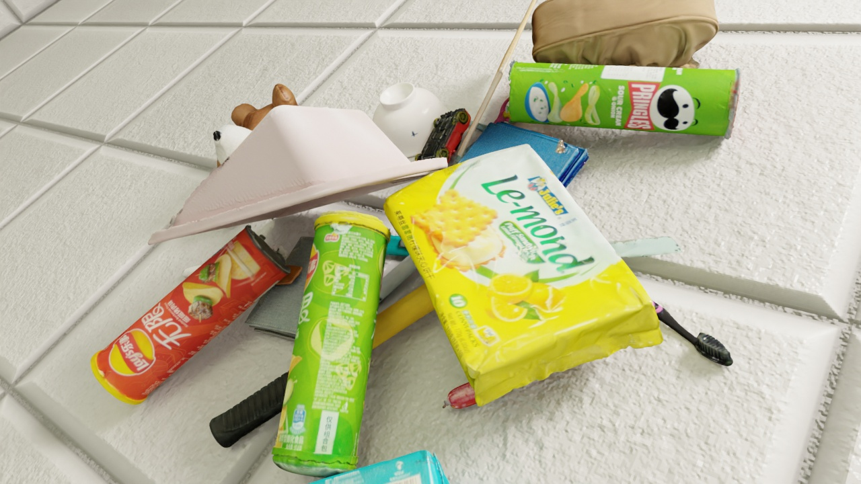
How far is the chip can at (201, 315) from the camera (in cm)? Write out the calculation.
Edge pixels: (105, 389), (270, 246)
True span across the view ≈ 23.3 cm
Apparent span = √((270 − 105)² + (389 − 246)²) = 218 px
Focal length ≈ 620 px
Depth = focal length × true span ÷ apparent span = 620 × 23.3 ÷ 218 = 66.3 cm
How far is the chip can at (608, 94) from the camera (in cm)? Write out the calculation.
Edge pixels: (509, 94), (738, 103)
True span across the view ≈ 24.9 cm
Apparent span = √((738 − 509)² + (103 − 94)²) = 229 px
Depth = focal length × true span ÷ apparent span = 620 × 24.9 ÷ 229 = 67.4 cm
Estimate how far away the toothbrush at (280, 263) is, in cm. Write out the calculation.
Edge pixels: (183, 271), (290, 268)
True span across the view ≈ 13.1 cm
Apparent span = √((290 − 183)² + (271 − 268)²) = 107 px
Depth = focal length × true span ÷ apparent span = 620 × 13.1 ÷ 107 = 75.9 cm
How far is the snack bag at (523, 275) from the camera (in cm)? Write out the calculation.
Edge pixels: (468, 159), (569, 369)
True span across the view ≈ 20.5 cm
Apparent span = √((569 − 468)² + (369 − 159)²) = 233 px
Depth = focal length × true span ÷ apparent span = 620 × 20.5 ÷ 233 = 54.5 cm
